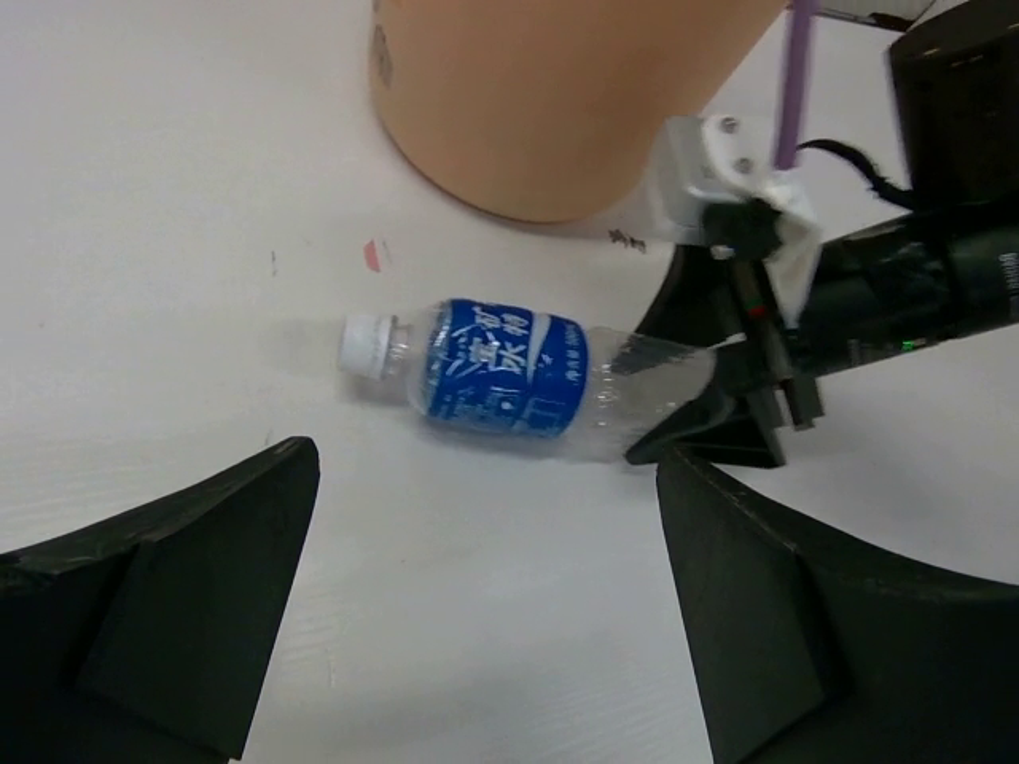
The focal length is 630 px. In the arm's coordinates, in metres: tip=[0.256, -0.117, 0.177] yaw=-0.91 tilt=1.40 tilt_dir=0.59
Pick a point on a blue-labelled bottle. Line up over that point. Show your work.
Blue-labelled bottle: at (483, 366)
Spot straight below the gripper: (372, 587)
Gap right in the image ≈ 0.030 m
Gap up in the image ≈ 0.086 m
Image right, in the arm's axes = (cos(yaw), sin(yaw)) = (cos(-0.91), sin(-0.91)) = (0.614, -0.790)
Image up, in the arm's axes = (-sin(yaw), cos(yaw)) = (0.790, 0.614)
Move = gap right · image right + gap up · image up = 0.030 · (0.614, -0.790) + 0.086 · (0.790, 0.614) = (0.086, 0.029) m
New position = tip + move = (0.256, -0.117) + (0.086, 0.029) = (0.342, -0.088) m
Length of the move = √(0.086² + 0.029²) = 0.091 m
Lined up already (within 0.02 m)? 0.091 ≥ 0.02, so no
